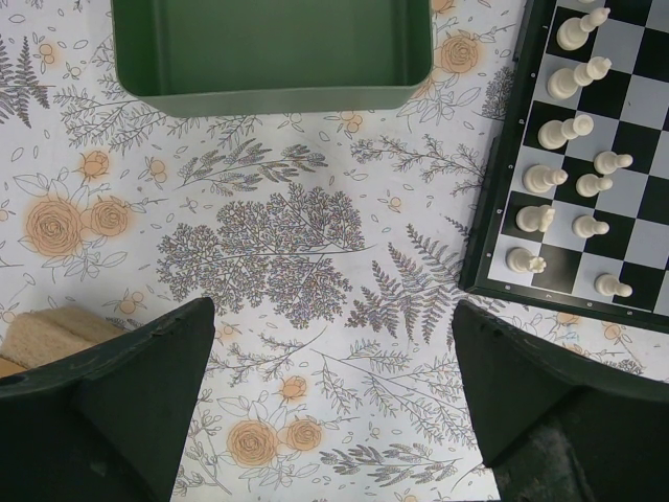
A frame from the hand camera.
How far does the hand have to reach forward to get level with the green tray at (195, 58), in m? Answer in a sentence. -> Only counting the approach direction, the green tray at (195, 58) is forward of the fingertip plane by 0.208 m.
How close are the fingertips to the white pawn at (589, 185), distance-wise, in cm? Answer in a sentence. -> From the end effector fingertips to the white pawn at (589, 185) it is 23.1 cm.
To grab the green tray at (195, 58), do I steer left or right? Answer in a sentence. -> To grasp the green tray at (195, 58), the jaws have to slide left.
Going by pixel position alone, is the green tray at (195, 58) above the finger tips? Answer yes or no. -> Yes.
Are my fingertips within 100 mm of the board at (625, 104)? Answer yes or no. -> no
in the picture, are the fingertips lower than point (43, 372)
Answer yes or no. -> No.
